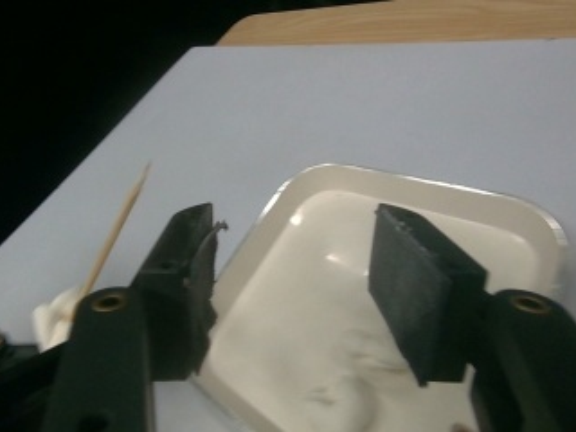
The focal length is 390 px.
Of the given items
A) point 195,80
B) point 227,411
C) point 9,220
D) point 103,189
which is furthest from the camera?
point 9,220

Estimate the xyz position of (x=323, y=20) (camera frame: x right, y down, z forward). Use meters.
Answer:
(0.039, -0.222, 0.447)

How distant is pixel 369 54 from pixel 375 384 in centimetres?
26.2

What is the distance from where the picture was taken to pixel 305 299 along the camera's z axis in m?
0.218

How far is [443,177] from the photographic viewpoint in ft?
0.762

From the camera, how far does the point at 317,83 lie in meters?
0.340

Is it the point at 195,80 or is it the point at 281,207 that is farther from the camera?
the point at 195,80

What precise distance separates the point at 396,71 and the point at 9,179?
2.577 ft

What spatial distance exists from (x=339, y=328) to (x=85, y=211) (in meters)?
0.294

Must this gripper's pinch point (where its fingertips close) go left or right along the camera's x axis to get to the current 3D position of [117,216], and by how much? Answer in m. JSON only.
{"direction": "left", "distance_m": 0.154}

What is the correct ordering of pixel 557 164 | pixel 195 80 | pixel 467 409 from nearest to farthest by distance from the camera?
pixel 467 409 < pixel 557 164 < pixel 195 80

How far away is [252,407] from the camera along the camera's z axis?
0.632 ft

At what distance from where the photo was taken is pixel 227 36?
531mm

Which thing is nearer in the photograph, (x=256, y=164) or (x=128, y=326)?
(x=128, y=326)

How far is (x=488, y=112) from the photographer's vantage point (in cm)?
24.7

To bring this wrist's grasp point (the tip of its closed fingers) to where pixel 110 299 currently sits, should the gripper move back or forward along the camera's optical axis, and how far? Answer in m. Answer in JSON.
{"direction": "back", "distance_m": 0.045}

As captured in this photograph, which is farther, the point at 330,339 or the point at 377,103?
the point at 377,103

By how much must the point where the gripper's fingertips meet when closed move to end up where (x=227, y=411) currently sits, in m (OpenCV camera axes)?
(-0.028, 0.088, 0.074)

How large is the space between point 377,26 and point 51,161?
719 millimetres

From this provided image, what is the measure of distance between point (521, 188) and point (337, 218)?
0.315ft

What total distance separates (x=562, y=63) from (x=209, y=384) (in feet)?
0.901

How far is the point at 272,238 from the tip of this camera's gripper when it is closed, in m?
0.136

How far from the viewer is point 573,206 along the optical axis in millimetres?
194

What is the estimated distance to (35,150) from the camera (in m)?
0.769

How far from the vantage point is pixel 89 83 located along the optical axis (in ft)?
2.679

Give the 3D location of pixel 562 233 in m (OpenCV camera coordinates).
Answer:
(0.112, 0.007, 0.170)

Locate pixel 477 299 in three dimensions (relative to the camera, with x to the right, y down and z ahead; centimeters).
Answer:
(3.4, 1.5, 7.4)
